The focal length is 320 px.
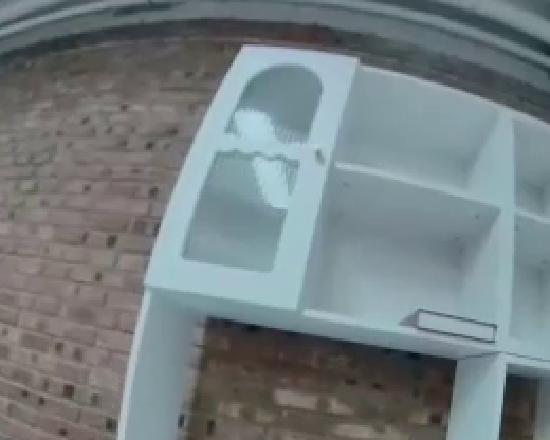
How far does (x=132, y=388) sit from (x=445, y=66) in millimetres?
1522

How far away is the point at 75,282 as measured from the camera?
0.994 meters

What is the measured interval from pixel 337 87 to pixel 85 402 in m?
1.074

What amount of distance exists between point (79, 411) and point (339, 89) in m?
1.107

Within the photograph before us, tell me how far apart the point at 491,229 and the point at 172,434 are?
0.900 metres

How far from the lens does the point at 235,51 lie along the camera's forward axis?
53.62 inches

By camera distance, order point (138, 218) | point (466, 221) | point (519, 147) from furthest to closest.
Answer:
point (138, 218) > point (519, 147) > point (466, 221)

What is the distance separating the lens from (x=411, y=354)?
0.745m

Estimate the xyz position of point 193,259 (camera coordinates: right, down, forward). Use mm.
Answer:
(-153, 69, 618)

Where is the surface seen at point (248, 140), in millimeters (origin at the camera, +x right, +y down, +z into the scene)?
(-57, -166, 715)

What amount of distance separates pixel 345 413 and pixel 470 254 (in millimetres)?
533

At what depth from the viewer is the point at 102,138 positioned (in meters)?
1.241

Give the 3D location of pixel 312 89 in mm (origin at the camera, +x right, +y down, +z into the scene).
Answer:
(76, -306, 773)

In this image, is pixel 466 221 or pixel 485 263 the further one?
pixel 466 221

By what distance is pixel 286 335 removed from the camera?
81.9cm

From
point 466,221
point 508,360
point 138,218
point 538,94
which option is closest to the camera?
point 508,360

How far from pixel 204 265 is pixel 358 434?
1.871 feet

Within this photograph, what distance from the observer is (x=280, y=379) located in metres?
0.768

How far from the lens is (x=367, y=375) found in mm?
738

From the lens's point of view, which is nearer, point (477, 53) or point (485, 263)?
point (485, 263)

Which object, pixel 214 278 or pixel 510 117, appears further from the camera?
pixel 510 117

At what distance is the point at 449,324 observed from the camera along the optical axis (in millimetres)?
493

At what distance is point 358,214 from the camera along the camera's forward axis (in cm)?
81.2
